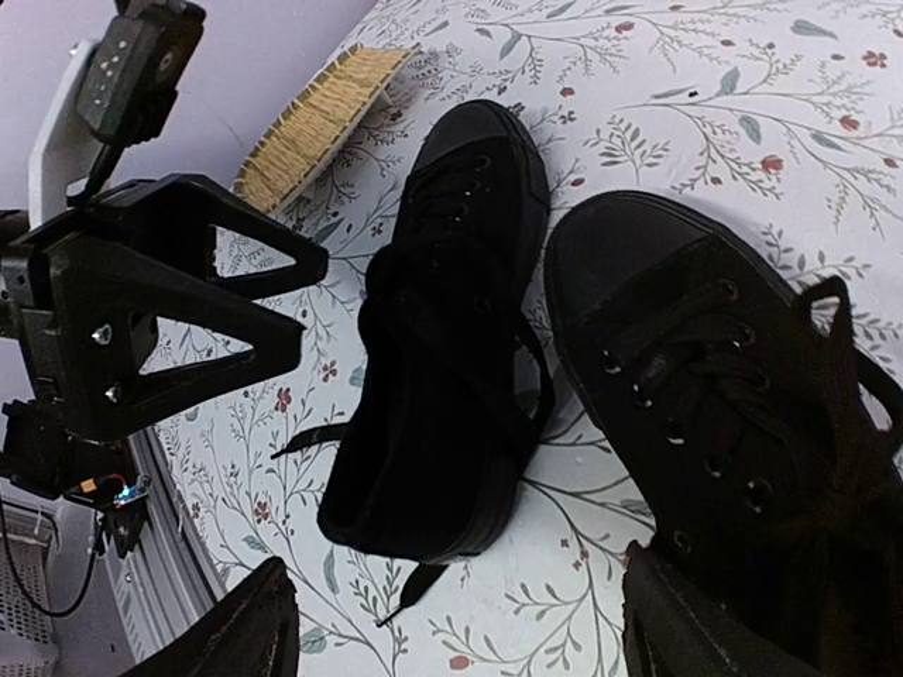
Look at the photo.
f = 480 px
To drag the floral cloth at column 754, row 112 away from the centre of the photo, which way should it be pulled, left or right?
Right
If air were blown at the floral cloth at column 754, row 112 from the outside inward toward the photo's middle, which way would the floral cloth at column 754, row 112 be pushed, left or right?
Left
